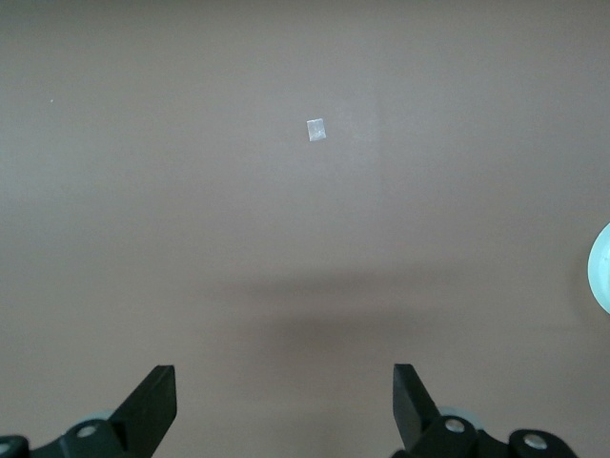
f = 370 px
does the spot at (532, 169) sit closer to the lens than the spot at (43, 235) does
Yes.

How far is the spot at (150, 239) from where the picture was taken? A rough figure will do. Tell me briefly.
I'd estimate 23 inches.

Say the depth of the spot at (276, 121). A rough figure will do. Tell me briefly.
Around 22 inches.

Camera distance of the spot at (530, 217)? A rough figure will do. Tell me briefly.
The camera is 21 inches from the spot at (530, 217).

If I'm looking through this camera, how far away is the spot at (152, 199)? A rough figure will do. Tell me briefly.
About 23 inches.

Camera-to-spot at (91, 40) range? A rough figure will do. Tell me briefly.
About 22 inches.

